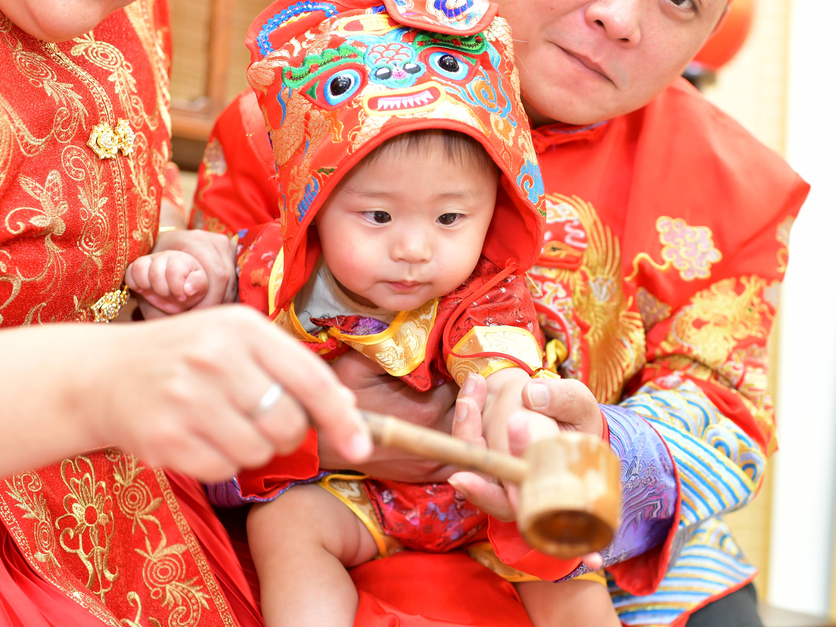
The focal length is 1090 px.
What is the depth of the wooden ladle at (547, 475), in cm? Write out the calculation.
Opposite edges: (371, 435), (619, 461)
Actual size: about 12.8 cm
Apparent size = sqrt((619 - 371)^2 + (461 - 435)^2) = 249 px
Distance from the camera = focal length * actual size / apparent size = 1090 * 12.8 / 249 = 56.0 cm
